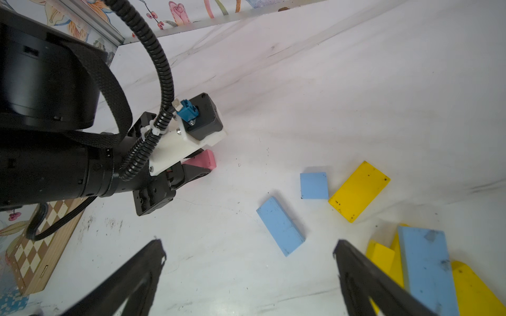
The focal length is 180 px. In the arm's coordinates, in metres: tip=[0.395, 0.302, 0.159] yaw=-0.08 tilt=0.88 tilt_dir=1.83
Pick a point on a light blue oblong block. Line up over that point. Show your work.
Light blue oblong block: at (280, 226)
Going straight down, the gripper lands at: (289, 236)
Error right in the picture: about -0.010 m
Error up in the picture: about 0.010 m
Picture right, in the arm's axes = (cos(yaw), sin(yaw)) = (cos(-0.08), sin(-0.08)) = (0.997, -0.080)
Picture up, in the arm's axes = (-sin(yaw), cos(yaw)) = (0.080, 0.997)
Move = error right * picture right + error up * picture up = -0.010 * (0.997, -0.080) + 0.010 * (0.080, 0.997) = (-0.009, 0.011) m
New position = tip + move = (0.395, 0.302) + (-0.009, 0.011) = (0.386, 0.313) m
Distance to move = sqrt((-0.009)^2 + 0.011^2) = 0.014 m
Lined up before moving (within 0.02 m)? 0.014 < 0.02, so yes
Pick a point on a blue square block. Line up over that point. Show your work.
Blue square block: at (314, 185)
Going straight down, the gripper lands at: (289, 236)
Error right in the picture: about 0.033 m
Error up in the picture: about 0.053 m
Picture right, in the arm's axes = (cos(yaw), sin(yaw)) = (cos(-0.08), sin(-0.08)) = (0.997, -0.080)
Picture up, in the arm's axes = (-sin(yaw), cos(yaw)) = (0.080, 0.997)
Move = error right * picture right + error up * picture up = 0.033 * (0.997, -0.080) + 0.053 * (0.080, 0.997) = (0.037, 0.050) m
New position = tip + move = (0.395, 0.302) + (0.037, 0.050) = (0.432, 0.352) m
Distance to move = sqrt(0.037^2 + 0.050^2) = 0.062 m
Lined up before moving (within 0.02 m)? 0.062 >= 0.02, so no
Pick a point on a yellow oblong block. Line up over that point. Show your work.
Yellow oblong block: at (358, 191)
Going straight down, the gripper lands at: (289, 236)
Error right in the picture: about 0.079 m
Error up in the picture: about 0.044 m
Picture right, in the arm's axes = (cos(yaw), sin(yaw)) = (cos(-0.08), sin(-0.08)) = (0.997, -0.080)
Picture up, in the arm's axes = (-sin(yaw), cos(yaw)) = (0.080, 0.997)
Move = error right * picture right + error up * picture up = 0.079 * (0.997, -0.080) + 0.044 * (0.080, 0.997) = (0.082, 0.038) m
New position = tip + move = (0.395, 0.302) + (0.082, 0.038) = (0.477, 0.340) m
Distance to move = sqrt(0.082^2 + 0.038^2) = 0.090 m
Lined up before moving (within 0.02 m)? 0.090 >= 0.02, so no
